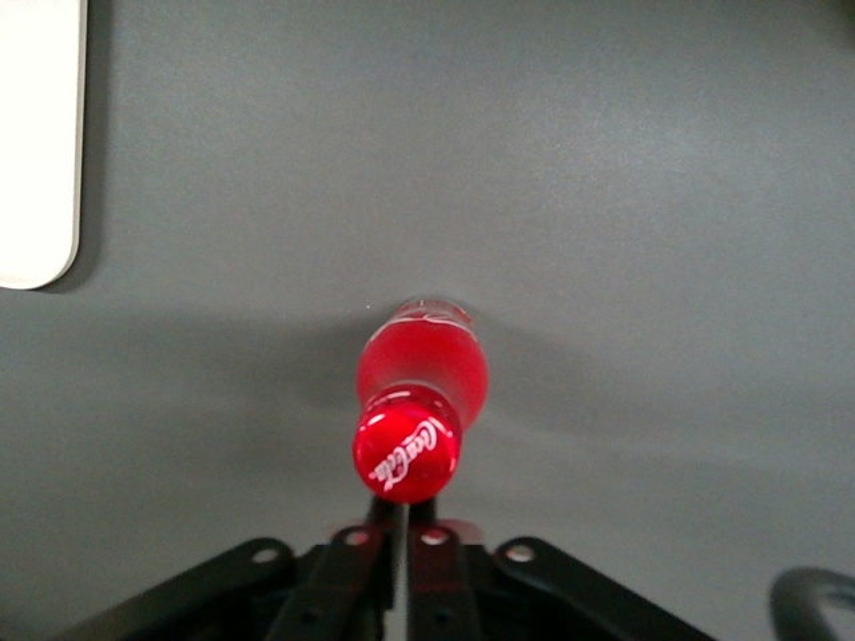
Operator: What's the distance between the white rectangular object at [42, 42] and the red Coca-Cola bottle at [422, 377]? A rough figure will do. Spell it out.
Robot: Three hundred one millimetres
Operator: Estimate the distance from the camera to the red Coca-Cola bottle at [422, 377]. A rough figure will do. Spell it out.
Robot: One hundred fifty-eight millimetres
